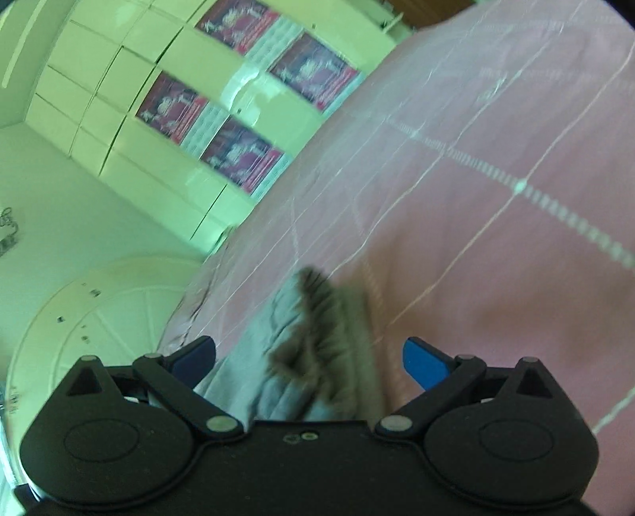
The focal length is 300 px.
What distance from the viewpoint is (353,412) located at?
6.34 inches

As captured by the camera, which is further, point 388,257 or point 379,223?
point 379,223

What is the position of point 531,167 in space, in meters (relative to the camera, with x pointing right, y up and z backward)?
(0.160, 0.076, -0.163)

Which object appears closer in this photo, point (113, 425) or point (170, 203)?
point (113, 425)

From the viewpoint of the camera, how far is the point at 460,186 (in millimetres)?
234

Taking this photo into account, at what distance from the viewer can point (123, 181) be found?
6.150 ft

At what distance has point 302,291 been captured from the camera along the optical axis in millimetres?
222

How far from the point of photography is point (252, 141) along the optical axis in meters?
1.83

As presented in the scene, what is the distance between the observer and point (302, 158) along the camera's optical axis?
44.86 inches

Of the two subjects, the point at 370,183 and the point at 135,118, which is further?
the point at 135,118

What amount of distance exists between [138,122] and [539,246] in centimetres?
229.3

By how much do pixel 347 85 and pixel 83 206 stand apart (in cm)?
196.2

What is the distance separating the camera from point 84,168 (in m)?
1.76

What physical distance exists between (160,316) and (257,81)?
1556 mm

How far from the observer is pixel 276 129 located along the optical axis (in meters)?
1.79

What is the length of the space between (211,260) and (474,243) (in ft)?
5.07

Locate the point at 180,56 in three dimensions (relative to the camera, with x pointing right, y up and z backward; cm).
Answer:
(-86.9, 142.7, -144.3)

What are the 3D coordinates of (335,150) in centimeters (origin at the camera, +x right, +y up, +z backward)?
(6.3, 32.3, -74.8)

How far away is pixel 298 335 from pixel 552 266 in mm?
163

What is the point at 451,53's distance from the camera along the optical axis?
1.439 ft

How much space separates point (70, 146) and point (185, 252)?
55.04 inches

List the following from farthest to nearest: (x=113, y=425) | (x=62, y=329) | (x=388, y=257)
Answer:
(x=62, y=329), (x=388, y=257), (x=113, y=425)

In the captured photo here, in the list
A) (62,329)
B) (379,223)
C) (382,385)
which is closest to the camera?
(382,385)
